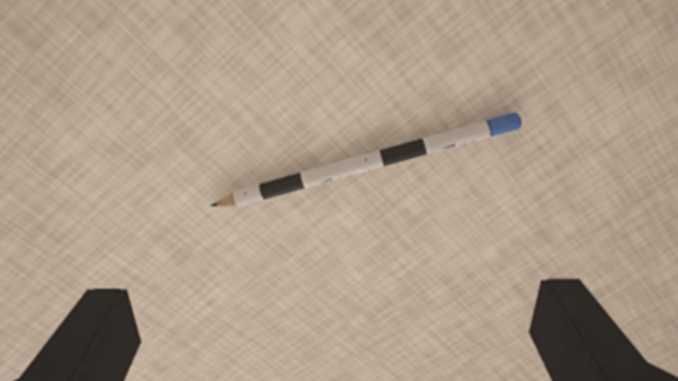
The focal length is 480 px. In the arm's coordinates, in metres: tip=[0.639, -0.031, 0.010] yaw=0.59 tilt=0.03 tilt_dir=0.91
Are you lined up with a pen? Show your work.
Pen: at (372, 160)
Going straight down, the gripper lands at: (326, 140)
Error right in the image: about 0.019 m
Error up in the image: about -0.006 m
Image right, in the arm's axes = (cos(yaw), sin(yaw)) = (cos(0.59), sin(0.59)) = (0.831, 0.556)
Image up, in the arm's axes = (-sin(yaw), cos(yaw)) = (-0.556, 0.831)
Move = error right * image right + error up * image up = 0.019 * (0.831, 0.556) + (-0.006) * (-0.556, 0.831) = (0.019, 0.006) m
Target = tip + move = (0.639, -0.031) + (0.019, 0.006) = (0.658, -0.025) m
Length of the move = sqrt(0.019^2 + 0.006^2) = 0.01992 m
Lined up (within 0.02 m)? 0.01992 < 0.02, so yes
